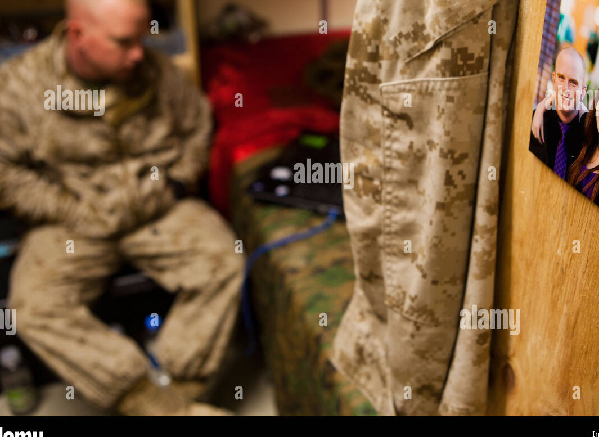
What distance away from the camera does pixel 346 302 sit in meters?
1.32

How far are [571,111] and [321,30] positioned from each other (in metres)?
2.15

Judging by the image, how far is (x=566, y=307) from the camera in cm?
68

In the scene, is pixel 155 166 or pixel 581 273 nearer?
pixel 581 273

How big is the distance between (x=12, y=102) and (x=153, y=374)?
926 mm

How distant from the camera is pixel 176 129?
1.89 meters

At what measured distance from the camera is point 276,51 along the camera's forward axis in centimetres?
255

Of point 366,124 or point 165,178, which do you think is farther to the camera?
point 165,178

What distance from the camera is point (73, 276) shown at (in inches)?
67.0

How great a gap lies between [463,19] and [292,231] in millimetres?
983

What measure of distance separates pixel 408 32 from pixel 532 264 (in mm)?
331

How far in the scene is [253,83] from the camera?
7.54 feet

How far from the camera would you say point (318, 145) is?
187cm

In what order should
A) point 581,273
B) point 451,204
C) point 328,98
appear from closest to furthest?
point 581,273 < point 451,204 < point 328,98

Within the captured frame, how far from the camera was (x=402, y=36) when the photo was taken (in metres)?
0.72

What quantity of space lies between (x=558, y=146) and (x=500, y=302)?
0.29m

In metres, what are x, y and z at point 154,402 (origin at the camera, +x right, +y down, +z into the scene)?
(-0.38, 0.49, 1.59)

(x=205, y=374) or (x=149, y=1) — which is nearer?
(x=205, y=374)

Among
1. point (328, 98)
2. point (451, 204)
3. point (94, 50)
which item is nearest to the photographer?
point (451, 204)

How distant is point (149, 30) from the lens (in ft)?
5.73

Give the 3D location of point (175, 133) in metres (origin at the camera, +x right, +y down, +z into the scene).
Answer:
(-0.40, -0.28, 1.89)

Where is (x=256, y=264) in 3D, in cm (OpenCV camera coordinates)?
(-12, 13, 170)

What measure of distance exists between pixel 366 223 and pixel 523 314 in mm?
251
